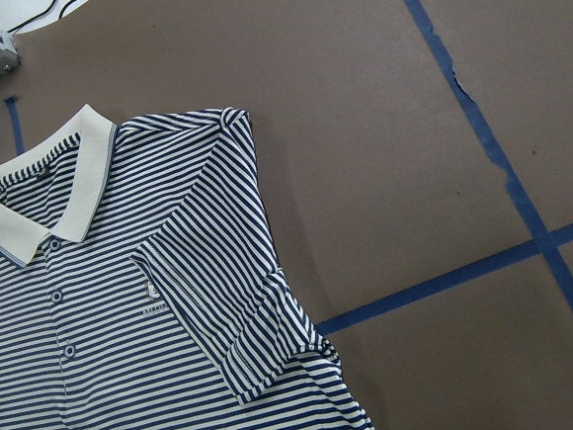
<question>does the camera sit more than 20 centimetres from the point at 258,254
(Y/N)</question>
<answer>Y.</answer>
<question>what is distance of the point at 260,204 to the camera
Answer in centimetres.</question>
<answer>35.8 centimetres or so.</answer>
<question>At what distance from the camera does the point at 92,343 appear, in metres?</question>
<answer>Around 0.394 metres.</answer>
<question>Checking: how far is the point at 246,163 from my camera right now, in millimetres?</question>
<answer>366 millimetres.</answer>
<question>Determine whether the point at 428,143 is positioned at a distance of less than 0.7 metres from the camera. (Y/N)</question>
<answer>Y.</answer>
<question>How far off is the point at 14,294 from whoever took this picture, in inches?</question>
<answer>The depth is 17.1 inches.</answer>
